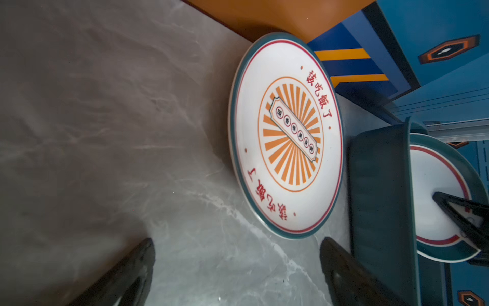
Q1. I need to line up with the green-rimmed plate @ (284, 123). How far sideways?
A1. right 4.8 centimeters

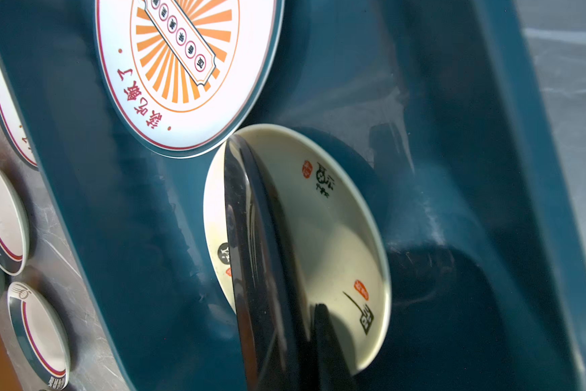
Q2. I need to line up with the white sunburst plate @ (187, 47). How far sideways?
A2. left 7.8 centimeters

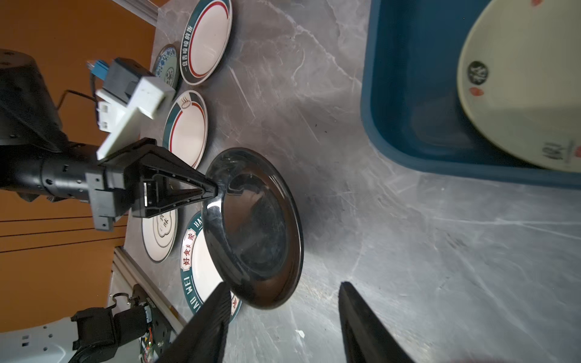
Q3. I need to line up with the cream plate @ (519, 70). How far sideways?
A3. right 17.7 centimeters

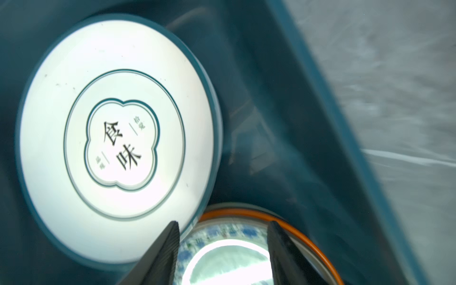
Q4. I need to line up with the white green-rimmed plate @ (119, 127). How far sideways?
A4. left 8.5 centimeters

